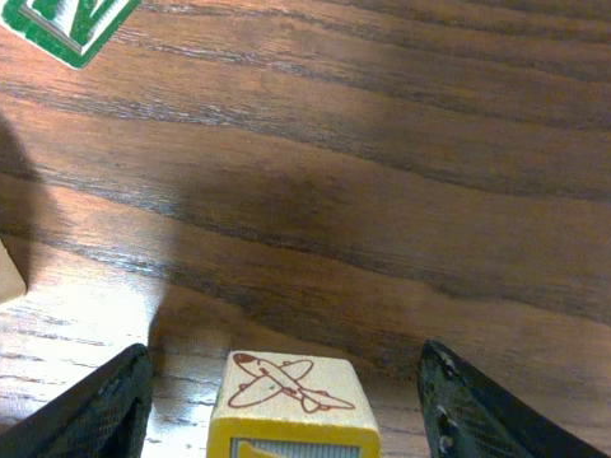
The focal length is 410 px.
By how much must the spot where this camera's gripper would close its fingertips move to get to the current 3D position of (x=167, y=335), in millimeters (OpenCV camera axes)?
(-27, -9, 3)

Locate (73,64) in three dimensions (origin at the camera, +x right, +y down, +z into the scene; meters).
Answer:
(-0.051, -0.036, 0.087)

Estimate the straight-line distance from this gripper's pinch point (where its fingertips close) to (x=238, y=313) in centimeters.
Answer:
1.7

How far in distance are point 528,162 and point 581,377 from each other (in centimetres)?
5.4

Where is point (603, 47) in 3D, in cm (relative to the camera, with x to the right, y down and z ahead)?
(6.9, -4.2, 9.9)

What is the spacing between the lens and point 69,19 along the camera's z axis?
0.076 meters

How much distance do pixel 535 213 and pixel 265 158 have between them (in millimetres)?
65

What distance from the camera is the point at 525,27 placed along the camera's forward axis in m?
0.097

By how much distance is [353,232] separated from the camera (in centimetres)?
9.8

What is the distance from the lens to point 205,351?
9.8cm

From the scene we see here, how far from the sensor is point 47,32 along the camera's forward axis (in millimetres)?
74

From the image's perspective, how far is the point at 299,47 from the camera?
94 millimetres

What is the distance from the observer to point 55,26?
0.075 metres

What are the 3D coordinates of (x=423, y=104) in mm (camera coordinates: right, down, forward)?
(27, -29, 97)

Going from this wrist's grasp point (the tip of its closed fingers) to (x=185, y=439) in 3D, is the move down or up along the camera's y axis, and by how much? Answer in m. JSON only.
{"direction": "down", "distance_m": 0.017}

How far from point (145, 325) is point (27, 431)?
4.1 cm

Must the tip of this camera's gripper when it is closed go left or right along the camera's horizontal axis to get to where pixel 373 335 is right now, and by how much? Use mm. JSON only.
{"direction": "right", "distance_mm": 23}

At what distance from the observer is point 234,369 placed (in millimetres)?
86

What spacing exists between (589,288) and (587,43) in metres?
0.057

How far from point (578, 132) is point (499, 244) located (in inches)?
1.25

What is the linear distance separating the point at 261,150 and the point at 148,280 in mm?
41

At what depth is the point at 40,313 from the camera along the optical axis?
9.5 centimetres
